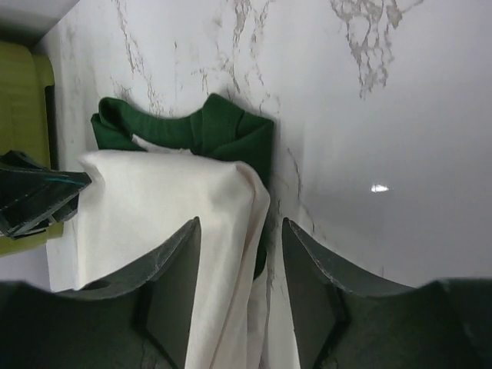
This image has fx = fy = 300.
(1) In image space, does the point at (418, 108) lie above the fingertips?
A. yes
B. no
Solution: A. yes
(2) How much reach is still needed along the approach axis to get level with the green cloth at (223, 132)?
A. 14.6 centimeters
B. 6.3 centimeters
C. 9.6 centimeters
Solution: B. 6.3 centimeters
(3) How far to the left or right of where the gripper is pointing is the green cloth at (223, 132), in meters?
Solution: 0.011 meters to the left
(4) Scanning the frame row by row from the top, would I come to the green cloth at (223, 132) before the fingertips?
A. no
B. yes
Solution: B. yes
